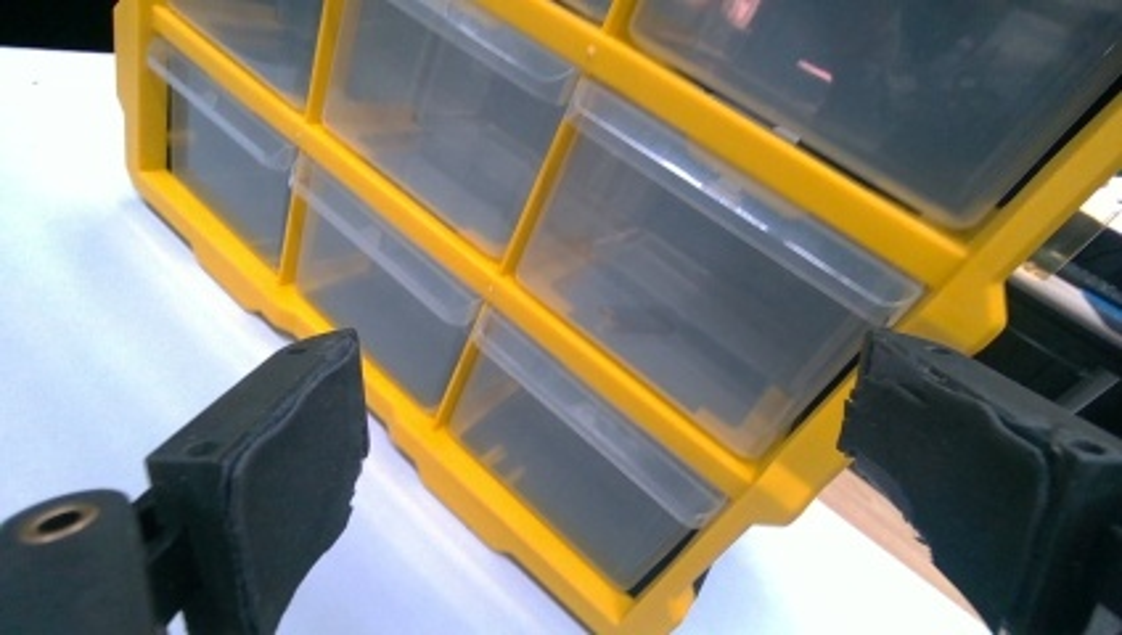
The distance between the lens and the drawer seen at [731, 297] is 18.1 cm.
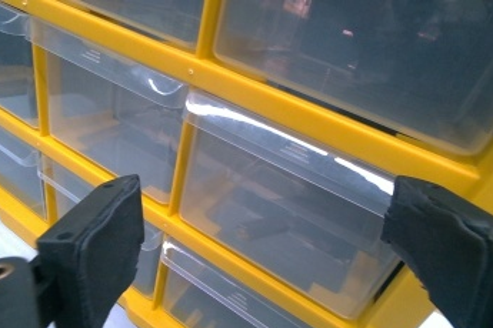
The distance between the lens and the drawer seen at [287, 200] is 14.6 cm.
